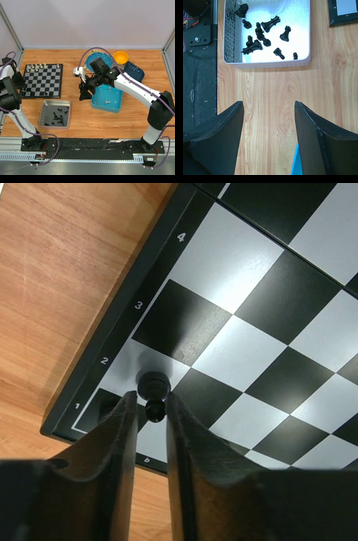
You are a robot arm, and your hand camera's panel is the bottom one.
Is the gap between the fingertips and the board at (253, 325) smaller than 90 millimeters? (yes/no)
yes
